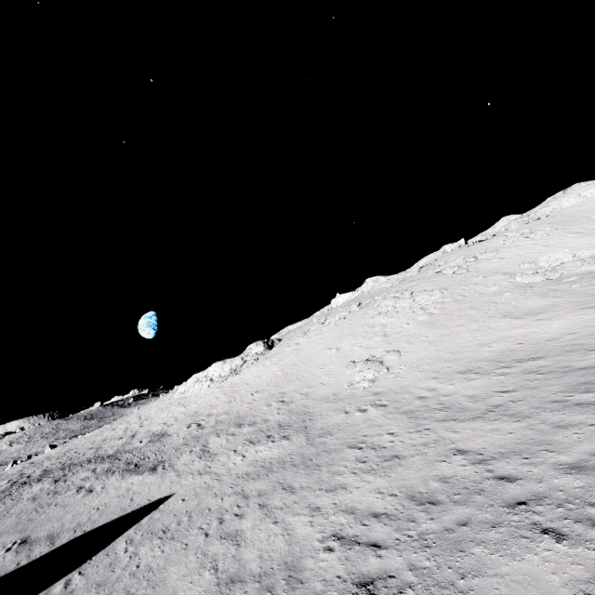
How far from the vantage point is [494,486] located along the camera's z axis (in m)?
8.22

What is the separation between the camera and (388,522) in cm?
847

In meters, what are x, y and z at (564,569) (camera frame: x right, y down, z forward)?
(4.97, 5.06, 5.54)

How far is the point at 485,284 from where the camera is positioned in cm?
2844

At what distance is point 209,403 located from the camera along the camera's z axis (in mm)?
30625

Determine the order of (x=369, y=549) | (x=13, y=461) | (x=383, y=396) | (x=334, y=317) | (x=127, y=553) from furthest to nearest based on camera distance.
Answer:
(x=13, y=461), (x=334, y=317), (x=383, y=396), (x=127, y=553), (x=369, y=549)

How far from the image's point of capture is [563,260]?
2734 cm

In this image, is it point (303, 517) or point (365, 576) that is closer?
point (365, 576)

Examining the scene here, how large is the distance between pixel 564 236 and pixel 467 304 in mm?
19959

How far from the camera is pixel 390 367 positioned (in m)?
21.3

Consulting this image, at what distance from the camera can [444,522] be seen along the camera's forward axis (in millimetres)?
7664

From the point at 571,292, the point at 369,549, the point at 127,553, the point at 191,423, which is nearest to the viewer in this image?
the point at 369,549

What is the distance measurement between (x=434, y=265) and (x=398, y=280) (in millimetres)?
5286

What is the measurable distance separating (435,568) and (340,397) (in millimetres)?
13388

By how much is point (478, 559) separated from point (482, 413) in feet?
22.7

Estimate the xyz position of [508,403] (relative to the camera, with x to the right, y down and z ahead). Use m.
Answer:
(8.55, 4.32, 12.08)

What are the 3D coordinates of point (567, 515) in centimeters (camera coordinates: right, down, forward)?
(596, 481, 656)

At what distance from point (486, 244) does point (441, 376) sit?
33363 mm

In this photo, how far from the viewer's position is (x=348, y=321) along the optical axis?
3550 centimetres

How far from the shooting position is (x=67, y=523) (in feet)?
48.6

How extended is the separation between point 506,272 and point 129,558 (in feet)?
115

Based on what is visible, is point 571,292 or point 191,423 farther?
point 191,423

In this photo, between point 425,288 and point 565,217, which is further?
point 565,217
